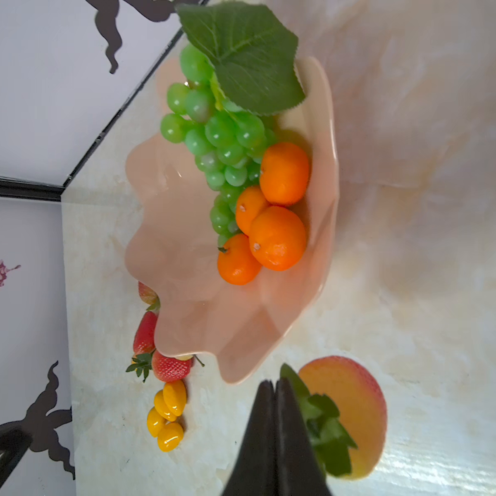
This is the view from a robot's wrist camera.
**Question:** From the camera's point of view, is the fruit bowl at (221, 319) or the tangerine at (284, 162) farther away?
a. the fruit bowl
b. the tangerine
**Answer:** a. the fruit bowl

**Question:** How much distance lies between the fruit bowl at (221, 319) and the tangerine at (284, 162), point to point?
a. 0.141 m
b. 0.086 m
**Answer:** a. 0.141 m

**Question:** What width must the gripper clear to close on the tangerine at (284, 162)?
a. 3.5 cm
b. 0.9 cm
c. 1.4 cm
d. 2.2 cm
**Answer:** a. 3.5 cm

